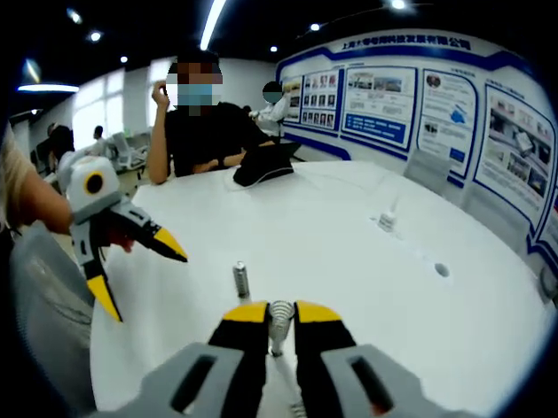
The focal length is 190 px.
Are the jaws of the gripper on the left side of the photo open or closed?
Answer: Open
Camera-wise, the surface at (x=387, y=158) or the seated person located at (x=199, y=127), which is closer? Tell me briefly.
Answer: Closer: the seated person located at (x=199, y=127)
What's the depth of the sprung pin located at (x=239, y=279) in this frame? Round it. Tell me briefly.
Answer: Roughly 8 inches.
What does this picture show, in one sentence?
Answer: A gripper with yellow-tipped jaws works over a white table in an office-like room, with a second gripper at the left, a masked person across the table and blue-and-white display panels on the wall.
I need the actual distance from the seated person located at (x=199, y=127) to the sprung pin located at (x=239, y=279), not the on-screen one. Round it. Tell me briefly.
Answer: Looks like 23 inches.
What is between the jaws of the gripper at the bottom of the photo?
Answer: A small, ridged metal piece
